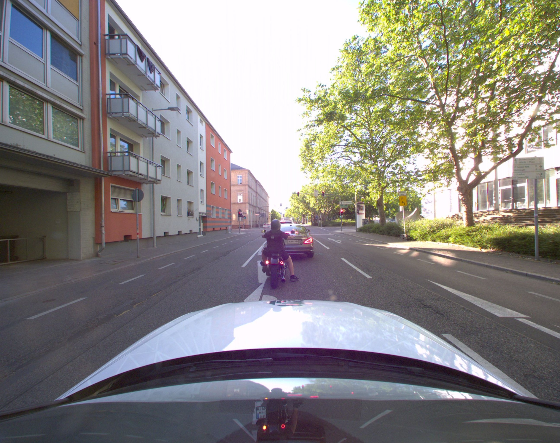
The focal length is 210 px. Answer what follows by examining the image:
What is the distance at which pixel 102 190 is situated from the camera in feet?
31.3

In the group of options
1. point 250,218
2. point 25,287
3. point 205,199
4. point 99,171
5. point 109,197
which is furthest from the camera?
point 250,218

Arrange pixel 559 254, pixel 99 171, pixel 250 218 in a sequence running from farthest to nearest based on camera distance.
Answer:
pixel 250 218 → pixel 99 171 → pixel 559 254

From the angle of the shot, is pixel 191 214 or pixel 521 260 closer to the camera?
pixel 521 260

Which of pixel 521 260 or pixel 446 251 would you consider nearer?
pixel 521 260

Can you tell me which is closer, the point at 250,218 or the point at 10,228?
the point at 10,228

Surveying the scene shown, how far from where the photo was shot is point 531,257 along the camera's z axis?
24.7 feet

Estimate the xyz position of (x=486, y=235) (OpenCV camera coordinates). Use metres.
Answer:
(9.19, 0.70, 9.50)

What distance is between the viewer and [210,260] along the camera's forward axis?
878 cm

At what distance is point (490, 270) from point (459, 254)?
2624mm

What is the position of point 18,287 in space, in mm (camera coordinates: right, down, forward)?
(-6878, 1710, 5434)

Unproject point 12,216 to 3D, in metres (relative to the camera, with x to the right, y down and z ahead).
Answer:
(-11.75, -0.16, 9.09)

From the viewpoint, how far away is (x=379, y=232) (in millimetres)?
20302

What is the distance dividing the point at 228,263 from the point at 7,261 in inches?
361

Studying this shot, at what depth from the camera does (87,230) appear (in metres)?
9.14

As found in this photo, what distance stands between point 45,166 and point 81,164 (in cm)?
147

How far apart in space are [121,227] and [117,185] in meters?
2.15

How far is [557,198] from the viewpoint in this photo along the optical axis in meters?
17.0

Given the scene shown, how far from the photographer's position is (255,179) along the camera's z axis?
193 feet

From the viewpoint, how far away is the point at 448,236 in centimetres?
1150

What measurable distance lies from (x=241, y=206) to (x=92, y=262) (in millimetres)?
40439

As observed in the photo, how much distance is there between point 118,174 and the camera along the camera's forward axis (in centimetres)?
1005

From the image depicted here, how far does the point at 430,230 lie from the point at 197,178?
1937cm
